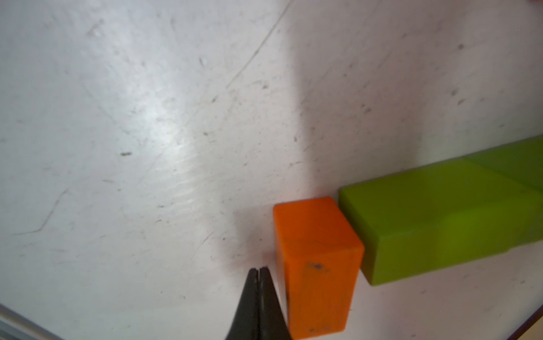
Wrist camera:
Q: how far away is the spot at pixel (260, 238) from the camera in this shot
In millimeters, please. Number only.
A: 102
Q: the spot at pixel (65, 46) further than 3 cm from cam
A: yes
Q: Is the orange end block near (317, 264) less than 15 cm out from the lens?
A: yes
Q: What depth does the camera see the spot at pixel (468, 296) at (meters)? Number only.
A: 0.163
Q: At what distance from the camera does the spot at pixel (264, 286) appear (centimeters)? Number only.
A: 7.8
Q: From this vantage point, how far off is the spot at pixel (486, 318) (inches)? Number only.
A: 7.4
